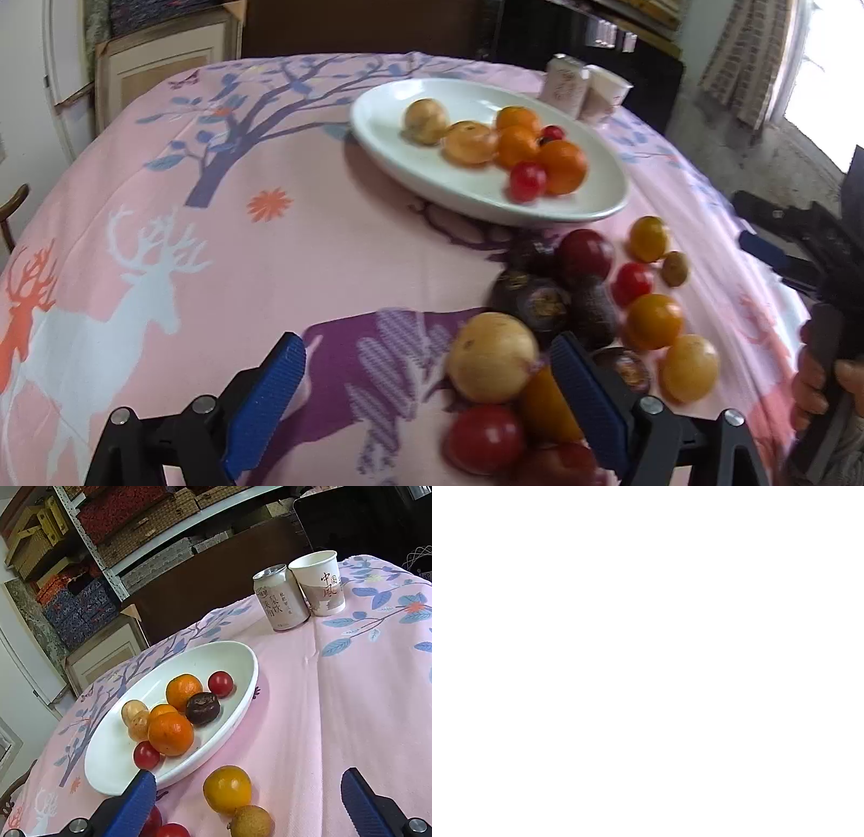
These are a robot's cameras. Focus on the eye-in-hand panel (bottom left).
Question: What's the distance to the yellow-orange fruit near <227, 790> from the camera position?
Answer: 16.6 cm

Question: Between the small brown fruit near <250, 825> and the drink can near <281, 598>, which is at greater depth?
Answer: the drink can

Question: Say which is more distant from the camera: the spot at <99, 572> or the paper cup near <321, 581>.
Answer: the spot at <99, 572>

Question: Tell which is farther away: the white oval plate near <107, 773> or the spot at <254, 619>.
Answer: the spot at <254, 619>

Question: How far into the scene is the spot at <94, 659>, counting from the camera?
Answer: 138.2 cm

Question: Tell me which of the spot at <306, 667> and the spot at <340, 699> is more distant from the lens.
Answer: the spot at <306, 667>

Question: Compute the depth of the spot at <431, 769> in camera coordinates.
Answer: 11.0 cm

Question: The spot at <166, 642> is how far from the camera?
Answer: 63.7 cm

